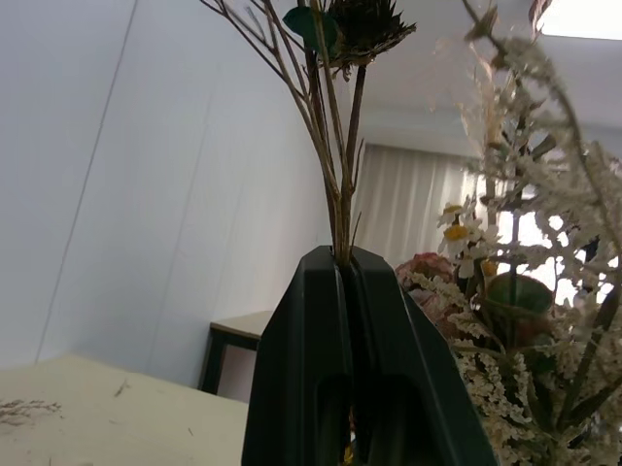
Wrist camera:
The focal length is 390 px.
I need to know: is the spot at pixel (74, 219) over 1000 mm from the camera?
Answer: no
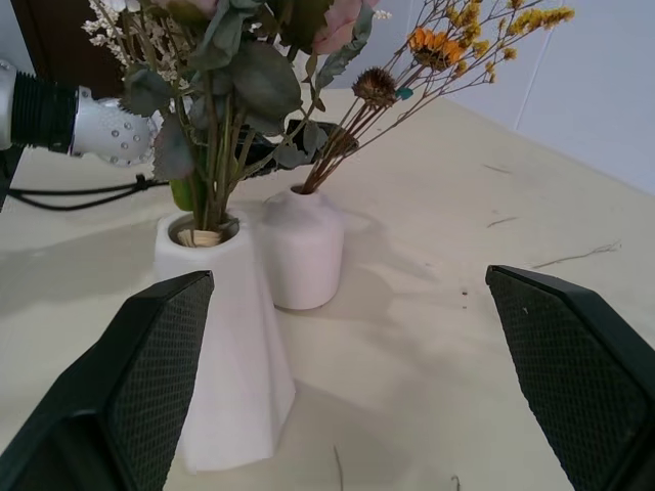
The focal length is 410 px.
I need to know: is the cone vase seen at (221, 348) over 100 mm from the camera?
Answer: yes
